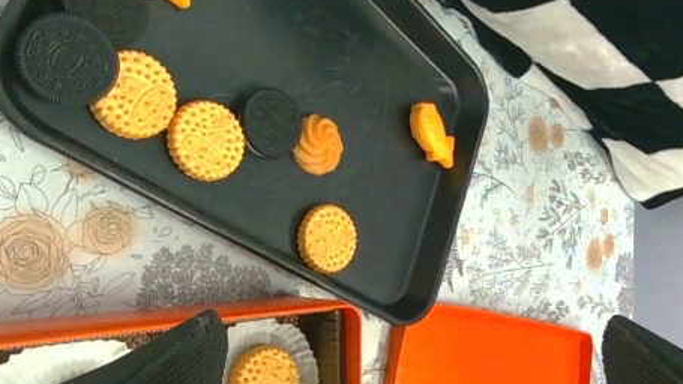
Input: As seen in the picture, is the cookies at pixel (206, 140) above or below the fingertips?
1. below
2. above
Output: 2
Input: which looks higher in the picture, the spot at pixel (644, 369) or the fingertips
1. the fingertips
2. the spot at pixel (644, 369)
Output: 1
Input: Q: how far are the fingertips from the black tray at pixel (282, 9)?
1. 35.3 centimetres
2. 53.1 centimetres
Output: 1
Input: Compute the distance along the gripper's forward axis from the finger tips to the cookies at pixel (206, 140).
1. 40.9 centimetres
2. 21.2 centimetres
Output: 2
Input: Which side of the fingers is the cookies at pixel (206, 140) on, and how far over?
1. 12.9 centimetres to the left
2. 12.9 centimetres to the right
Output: 1
